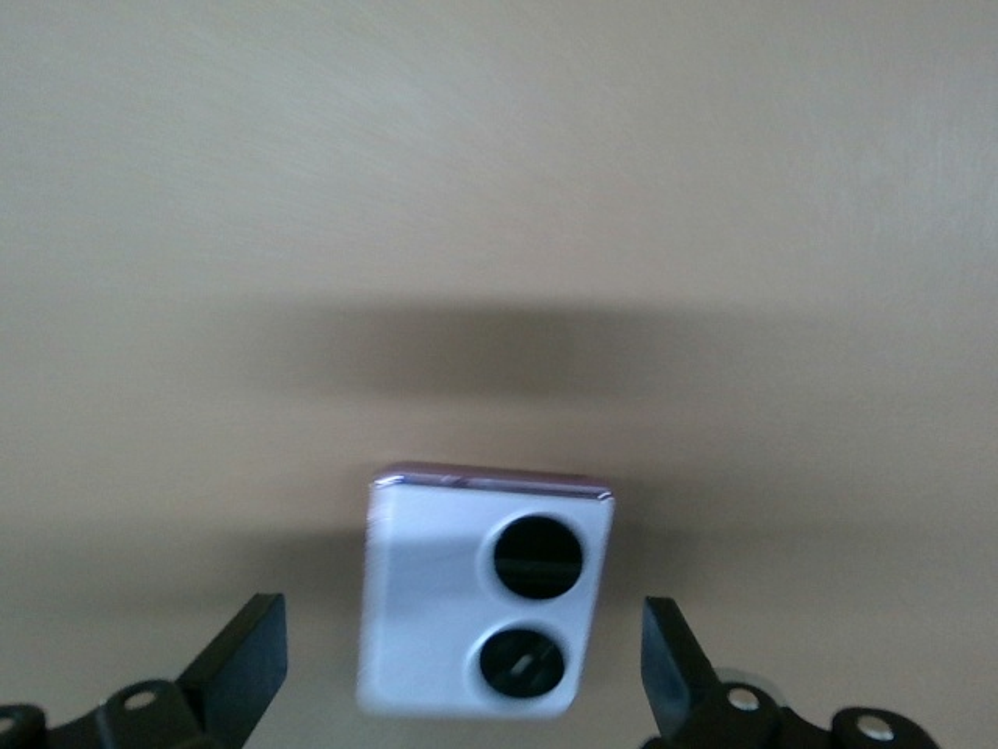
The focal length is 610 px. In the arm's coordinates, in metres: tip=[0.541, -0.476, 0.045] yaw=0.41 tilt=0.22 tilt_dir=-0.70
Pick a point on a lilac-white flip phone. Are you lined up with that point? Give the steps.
Lilac-white flip phone: pixel (484, 593)
Where the gripper would land: (462, 552)
Error right in the picture ≈ 0.006 m
Error up in the picture ≈ -0.014 m
Picture right, in the arm's axes = (cos(yaw), sin(yaw)) = (cos(0.41), sin(0.41)) = (0.917, 0.399)
Picture up, in the arm's axes = (-sin(yaw), cos(yaw)) = (-0.399, 0.917)
Move = error right × picture right + error up × picture up = 0.006 × (0.917, 0.399) + (-0.014) × (-0.399, 0.917) = (0.011, -0.010) m
Target = tip + move = (0.541, -0.476) + (0.011, -0.010) = (0.552, -0.486) m
Length of the move = √(0.011² + (-0.010)²) = 0.015 m
Lined up (within 0.02 m)? 0.015 < 0.02, so yes
